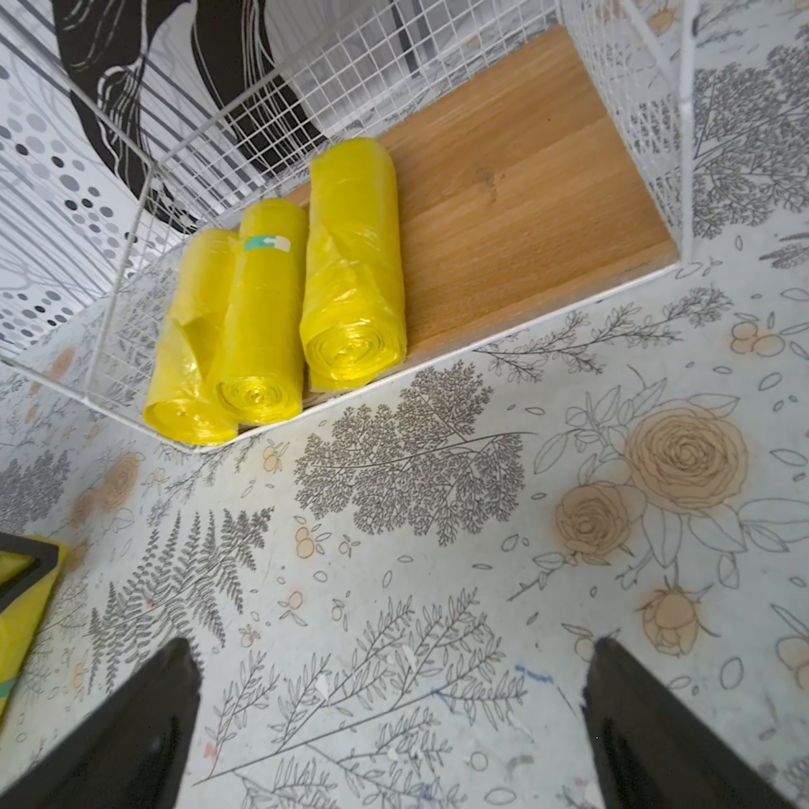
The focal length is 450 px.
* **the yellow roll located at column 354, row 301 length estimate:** 14 centimeters
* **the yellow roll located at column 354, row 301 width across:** 5 centimeters
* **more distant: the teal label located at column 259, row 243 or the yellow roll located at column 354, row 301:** the teal label
